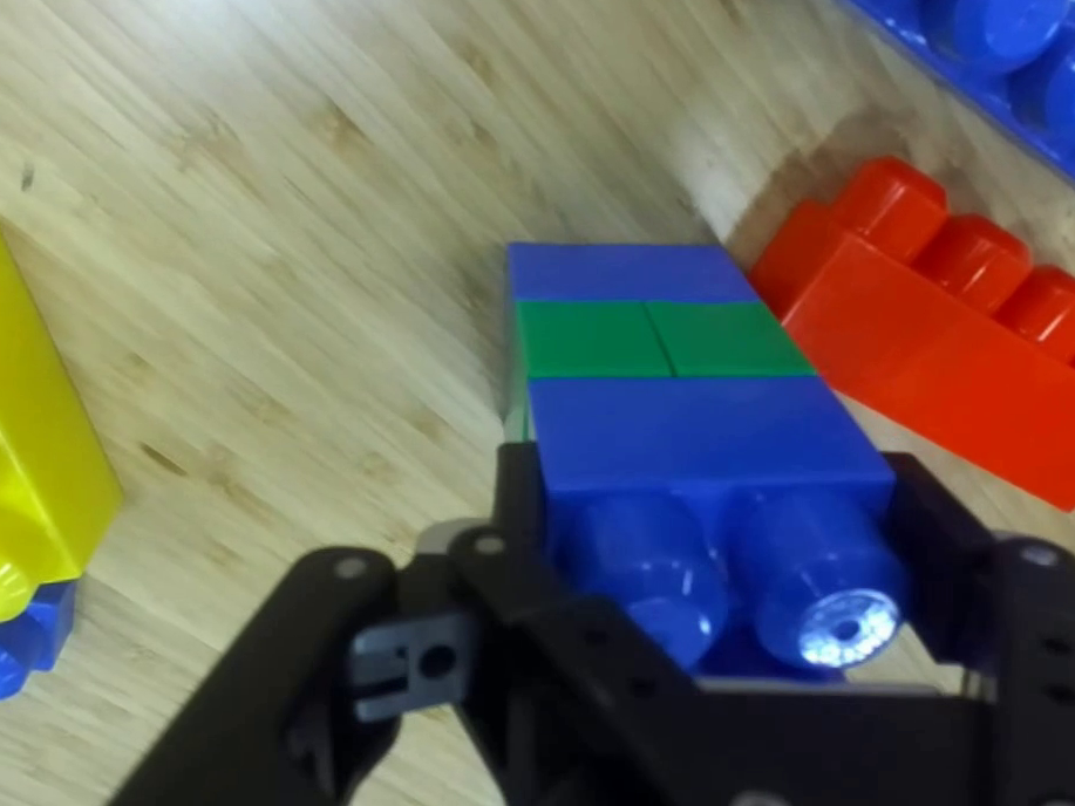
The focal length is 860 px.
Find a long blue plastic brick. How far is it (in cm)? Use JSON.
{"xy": [556, 271], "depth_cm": 22.8}
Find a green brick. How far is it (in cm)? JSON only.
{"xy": [587, 337], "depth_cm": 19.5}
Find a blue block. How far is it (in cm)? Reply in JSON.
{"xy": [1056, 72], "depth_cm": 19.9}
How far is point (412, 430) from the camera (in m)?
0.28
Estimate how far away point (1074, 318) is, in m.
0.24
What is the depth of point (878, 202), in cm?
22.3
